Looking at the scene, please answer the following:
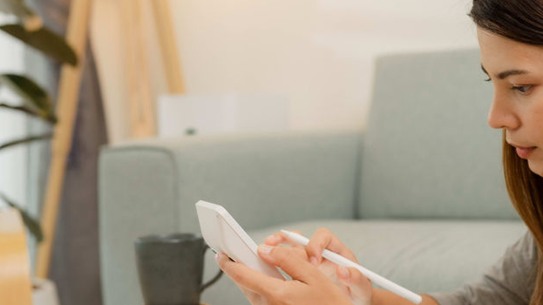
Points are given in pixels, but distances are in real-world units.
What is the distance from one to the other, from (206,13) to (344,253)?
87.3 inches

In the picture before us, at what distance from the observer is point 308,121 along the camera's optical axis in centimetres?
277

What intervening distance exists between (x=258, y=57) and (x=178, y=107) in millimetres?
569

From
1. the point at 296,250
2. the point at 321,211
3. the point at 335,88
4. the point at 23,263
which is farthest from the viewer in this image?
the point at 335,88

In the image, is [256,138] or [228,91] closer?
[256,138]

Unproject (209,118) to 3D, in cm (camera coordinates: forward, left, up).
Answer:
(236, 17, 9)

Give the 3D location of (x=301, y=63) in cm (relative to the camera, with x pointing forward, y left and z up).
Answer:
(278, -10, 30)

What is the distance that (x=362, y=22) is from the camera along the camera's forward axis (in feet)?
8.60

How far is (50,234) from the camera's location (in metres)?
2.59

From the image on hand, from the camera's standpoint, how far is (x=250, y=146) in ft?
6.42

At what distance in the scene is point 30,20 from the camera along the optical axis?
2.42m

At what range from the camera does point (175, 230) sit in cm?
175

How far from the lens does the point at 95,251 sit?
9.59 feet

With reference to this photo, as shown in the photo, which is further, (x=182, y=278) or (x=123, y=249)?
(x=123, y=249)

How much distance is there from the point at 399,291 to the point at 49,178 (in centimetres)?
216

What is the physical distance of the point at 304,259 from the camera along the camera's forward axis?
0.75 meters

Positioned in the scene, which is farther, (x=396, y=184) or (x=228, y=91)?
(x=228, y=91)

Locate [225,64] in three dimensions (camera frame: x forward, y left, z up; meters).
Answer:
(2.98, 0.16, 0.31)

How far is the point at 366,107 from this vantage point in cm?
264

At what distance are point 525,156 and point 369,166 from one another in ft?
4.50

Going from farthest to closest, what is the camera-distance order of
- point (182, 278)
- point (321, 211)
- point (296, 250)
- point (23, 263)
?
point (321, 211) → point (23, 263) → point (182, 278) → point (296, 250)

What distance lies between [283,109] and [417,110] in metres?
0.52

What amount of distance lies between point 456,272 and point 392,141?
80 cm
